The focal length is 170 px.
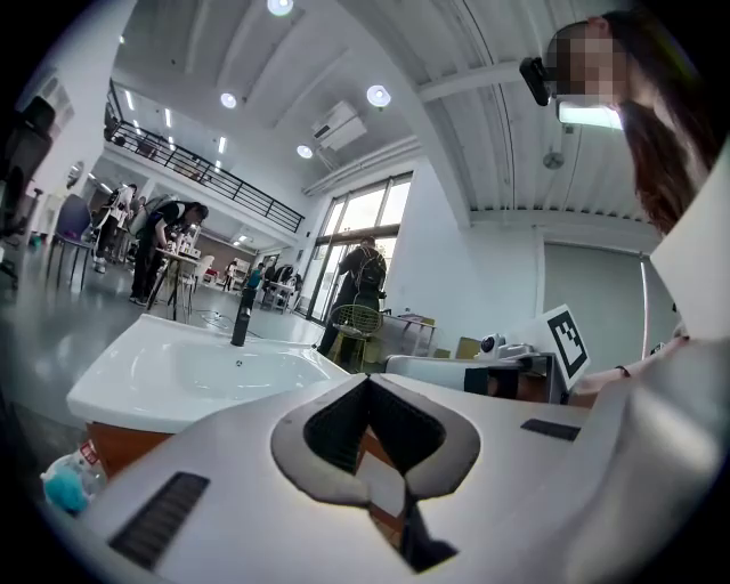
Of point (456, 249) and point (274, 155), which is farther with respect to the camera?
point (274, 155)

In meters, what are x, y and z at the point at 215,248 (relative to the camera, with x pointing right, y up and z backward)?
(-6.579, 1.803, -5.952)

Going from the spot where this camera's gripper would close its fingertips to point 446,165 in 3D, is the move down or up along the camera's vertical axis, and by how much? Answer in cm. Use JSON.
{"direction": "up", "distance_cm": 133.4}

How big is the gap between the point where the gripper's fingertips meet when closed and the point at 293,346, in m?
0.588

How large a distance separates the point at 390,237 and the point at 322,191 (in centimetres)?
400.1

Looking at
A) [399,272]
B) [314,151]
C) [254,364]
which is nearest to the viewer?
[254,364]

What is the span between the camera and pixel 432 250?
2647 millimetres

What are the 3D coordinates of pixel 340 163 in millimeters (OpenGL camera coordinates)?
(-896, 4264, -5047)

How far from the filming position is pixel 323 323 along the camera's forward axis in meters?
4.249

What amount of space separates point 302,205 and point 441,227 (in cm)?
563.0

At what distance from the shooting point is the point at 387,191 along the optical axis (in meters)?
4.131

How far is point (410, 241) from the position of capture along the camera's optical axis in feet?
9.780

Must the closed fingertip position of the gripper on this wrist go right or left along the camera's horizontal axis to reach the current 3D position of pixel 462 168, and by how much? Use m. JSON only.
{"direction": "right", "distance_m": 1.122}

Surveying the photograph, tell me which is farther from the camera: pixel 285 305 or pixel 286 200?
pixel 286 200

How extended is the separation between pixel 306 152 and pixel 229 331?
17.611 ft

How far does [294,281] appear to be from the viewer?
4872 millimetres

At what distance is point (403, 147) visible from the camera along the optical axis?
11.278 feet

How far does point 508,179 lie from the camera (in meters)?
1.512

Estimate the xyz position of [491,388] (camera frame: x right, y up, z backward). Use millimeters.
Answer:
(95, -76, -105)

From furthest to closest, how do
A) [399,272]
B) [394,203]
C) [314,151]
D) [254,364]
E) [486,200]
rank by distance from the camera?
1. [314,151]
2. [394,203]
3. [399,272]
4. [486,200]
5. [254,364]

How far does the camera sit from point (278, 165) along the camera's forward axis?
5.077 metres

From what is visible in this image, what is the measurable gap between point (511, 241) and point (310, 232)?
17.804 feet

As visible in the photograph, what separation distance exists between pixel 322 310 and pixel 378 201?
10.729 ft

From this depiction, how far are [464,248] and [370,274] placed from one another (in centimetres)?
151.2

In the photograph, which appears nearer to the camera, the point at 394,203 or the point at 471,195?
the point at 471,195

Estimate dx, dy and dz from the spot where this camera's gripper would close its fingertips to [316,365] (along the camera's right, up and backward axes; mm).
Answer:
(-168, -188, -401)

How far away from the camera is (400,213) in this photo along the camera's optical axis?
12.115 ft
